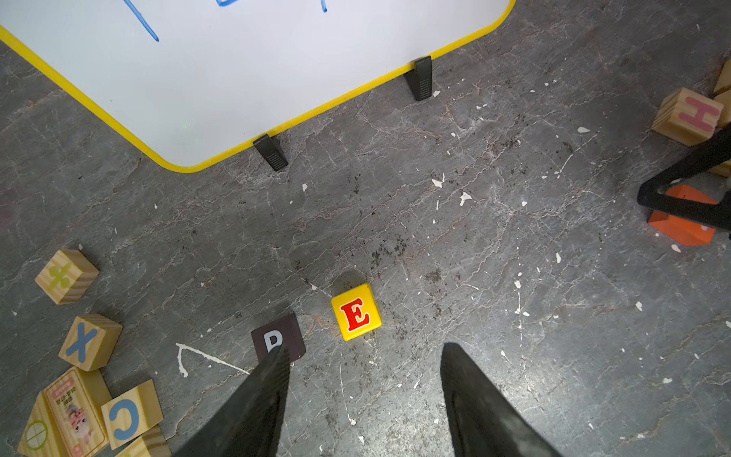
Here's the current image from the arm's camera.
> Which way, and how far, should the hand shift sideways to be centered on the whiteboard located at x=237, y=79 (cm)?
Left: 8.5 cm.
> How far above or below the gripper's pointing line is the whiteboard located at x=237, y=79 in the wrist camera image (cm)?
Up: 8.8 cm.
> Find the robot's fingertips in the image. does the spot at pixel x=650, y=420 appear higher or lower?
Lower.
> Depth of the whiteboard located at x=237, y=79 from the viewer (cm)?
17.0 cm.
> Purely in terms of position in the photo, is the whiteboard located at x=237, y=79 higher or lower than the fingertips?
Higher.
